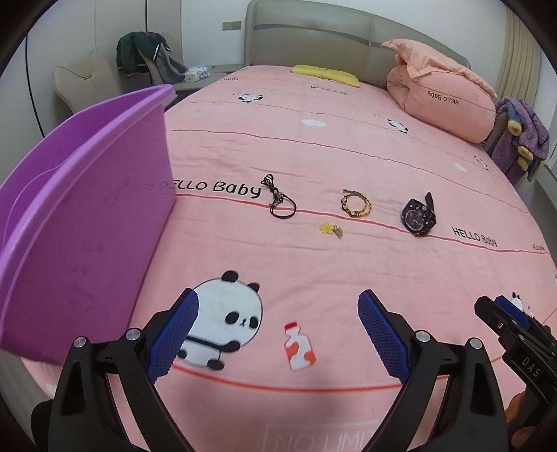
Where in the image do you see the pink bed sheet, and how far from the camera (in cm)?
(313, 149), 45.7 cm

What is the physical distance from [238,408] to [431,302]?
0.904 ft

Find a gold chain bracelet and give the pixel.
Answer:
(355, 203)

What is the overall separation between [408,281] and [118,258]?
14.11 inches

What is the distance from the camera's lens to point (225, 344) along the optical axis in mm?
195

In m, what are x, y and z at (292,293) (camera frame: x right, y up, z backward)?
(0.015, -0.070, -0.239)

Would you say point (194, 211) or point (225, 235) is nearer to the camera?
point (225, 235)

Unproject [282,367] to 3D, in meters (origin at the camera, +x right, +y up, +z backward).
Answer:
(0.003, -0.135, -0.184)

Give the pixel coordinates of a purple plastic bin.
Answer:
[87, 222]

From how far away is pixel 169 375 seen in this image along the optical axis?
163 millimetres

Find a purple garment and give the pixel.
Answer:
[522, 136]

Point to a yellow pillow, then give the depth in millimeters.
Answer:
[325,74], 1104 millimeters

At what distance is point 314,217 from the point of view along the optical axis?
1.044 ft

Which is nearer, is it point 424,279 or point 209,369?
point 209,369

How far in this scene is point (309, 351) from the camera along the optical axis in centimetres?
19.6

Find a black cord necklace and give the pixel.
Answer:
[278,199]

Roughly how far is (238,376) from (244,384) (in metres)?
0.011

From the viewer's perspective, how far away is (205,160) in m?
0.394

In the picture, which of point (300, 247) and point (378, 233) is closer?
point (300, 247)

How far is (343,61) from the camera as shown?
1138 mm

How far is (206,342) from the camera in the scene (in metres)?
0.193

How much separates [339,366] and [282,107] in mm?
718

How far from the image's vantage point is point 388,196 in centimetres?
37.6
